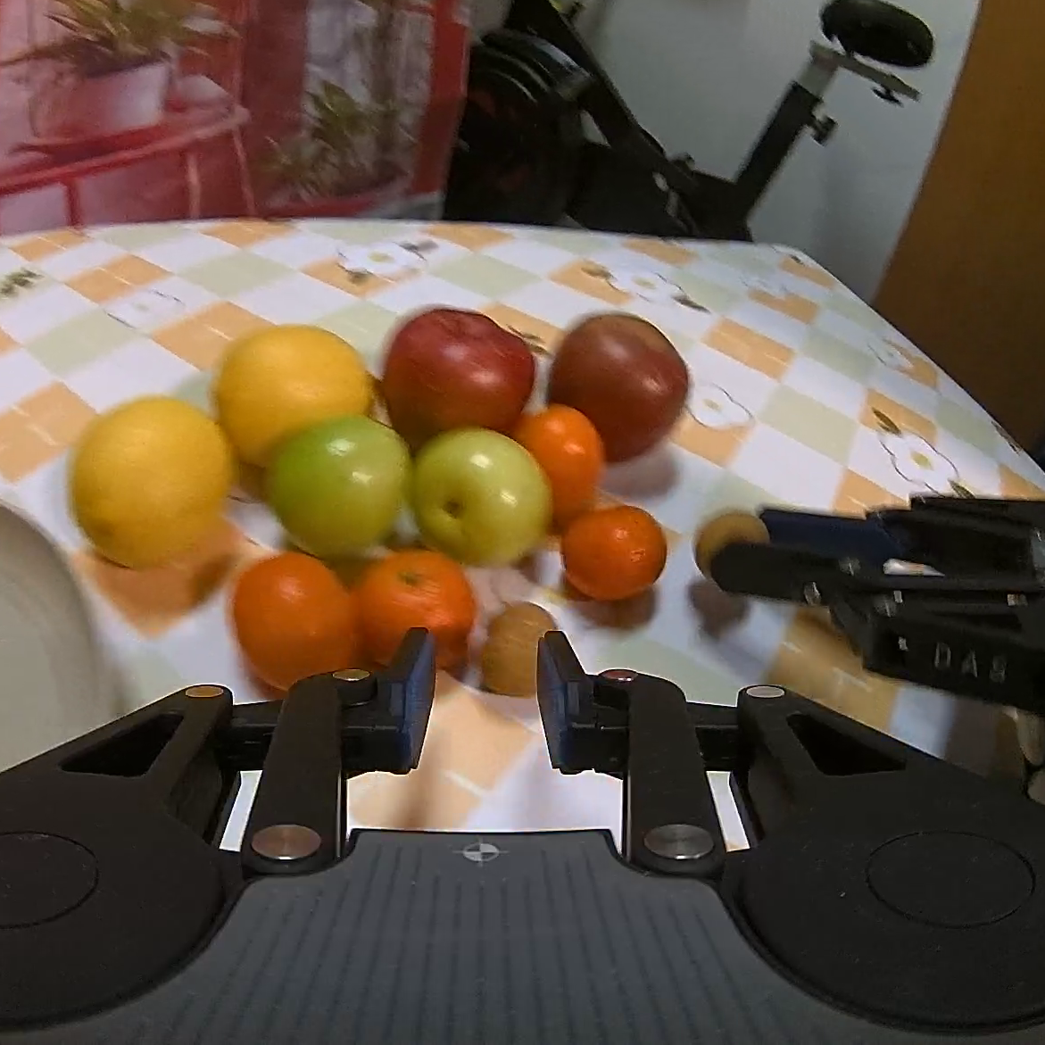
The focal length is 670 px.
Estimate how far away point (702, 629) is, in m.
0.23
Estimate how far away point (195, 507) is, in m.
0.20
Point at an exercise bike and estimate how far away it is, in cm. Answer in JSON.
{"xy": [522, 164], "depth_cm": 128.7}
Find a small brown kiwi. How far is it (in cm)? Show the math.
Position in the image: (512, 640)
Opposite edges: (501, 693), (529, 602)
Apparent size = √((529 − 501)² + (693 − 602)²) = 95 px
Physical size ≈ 3.0 cm
Distance = focal length × physical size / apparent size = 670 × 3.0 / 95 = 21.2 cm
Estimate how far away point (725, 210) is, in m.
1.09
